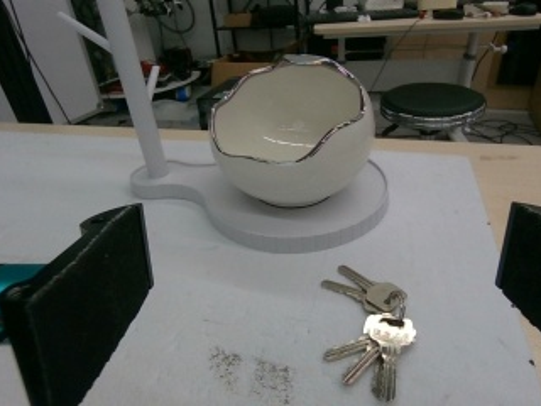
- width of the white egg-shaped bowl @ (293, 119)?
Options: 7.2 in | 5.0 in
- 5.0 in
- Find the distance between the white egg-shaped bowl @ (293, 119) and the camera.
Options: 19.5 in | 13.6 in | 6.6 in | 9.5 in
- 13.6 in
